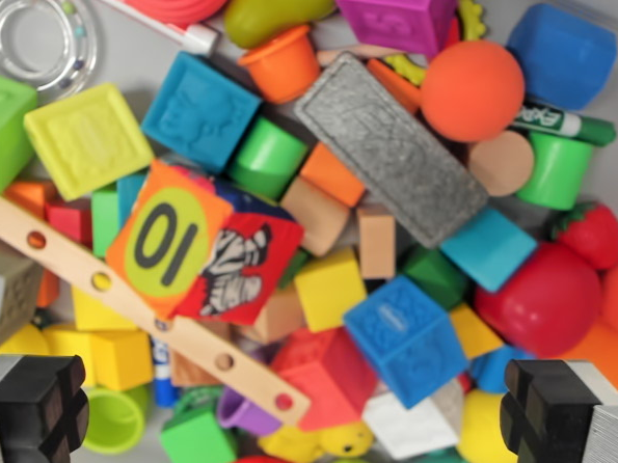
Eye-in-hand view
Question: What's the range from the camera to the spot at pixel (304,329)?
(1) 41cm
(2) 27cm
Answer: (1)

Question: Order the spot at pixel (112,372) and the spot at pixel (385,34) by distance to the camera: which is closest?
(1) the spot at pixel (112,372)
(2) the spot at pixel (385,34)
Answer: (2)

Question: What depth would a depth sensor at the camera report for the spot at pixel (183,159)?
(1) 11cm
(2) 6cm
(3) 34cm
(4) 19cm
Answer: (3)

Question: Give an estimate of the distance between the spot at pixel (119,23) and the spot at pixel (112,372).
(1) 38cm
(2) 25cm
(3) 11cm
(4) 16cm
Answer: (2)

